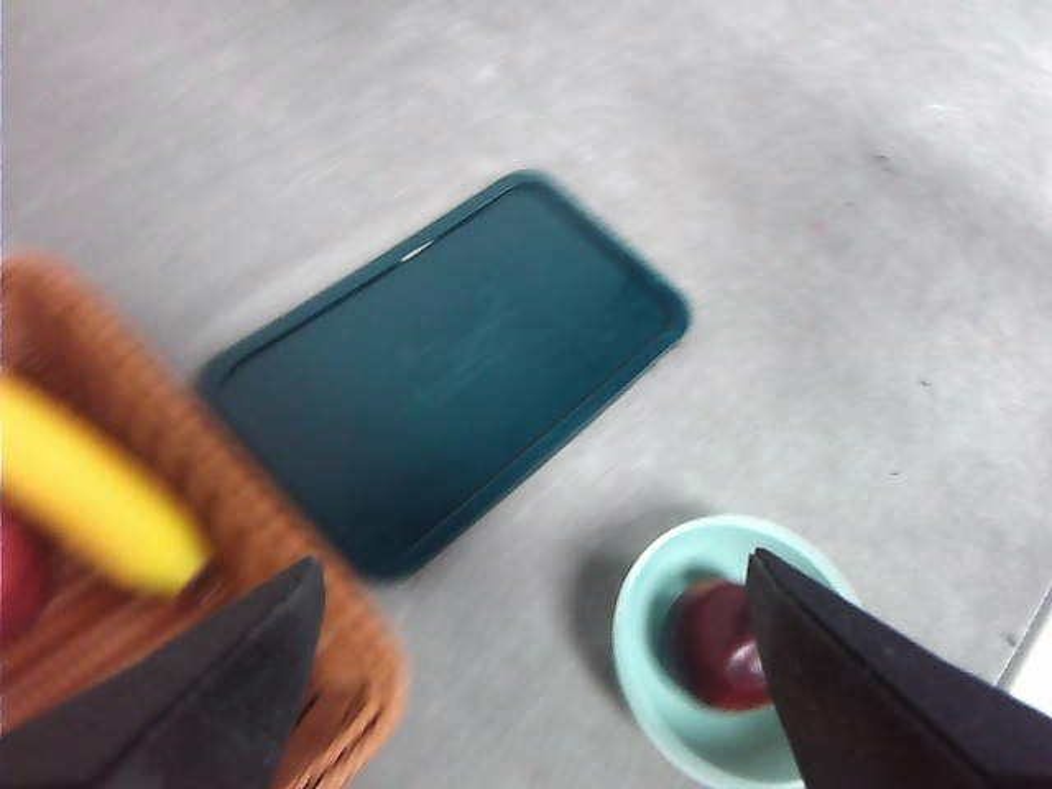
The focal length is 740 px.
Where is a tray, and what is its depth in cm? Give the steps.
Location: (444, 372)
Opposite edges: (370, 262), (543, 463)
Size in pixels = sqrt((543 - 370)^2 + (463 - 262)^2) = 265 px
True size: about 16.5 cm
Depth = focal length * true size / size in pixels = 740 * 16.5 / 265 = 46.1 cm
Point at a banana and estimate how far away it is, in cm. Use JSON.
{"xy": [99, 493], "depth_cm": 32.6}
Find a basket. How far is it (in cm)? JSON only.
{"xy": [99, 541], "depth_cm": 32.2}
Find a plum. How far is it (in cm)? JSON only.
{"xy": [725, 645], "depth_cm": 34.2}
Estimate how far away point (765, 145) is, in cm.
56.7
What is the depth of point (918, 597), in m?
0.422
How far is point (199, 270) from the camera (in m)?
0.442
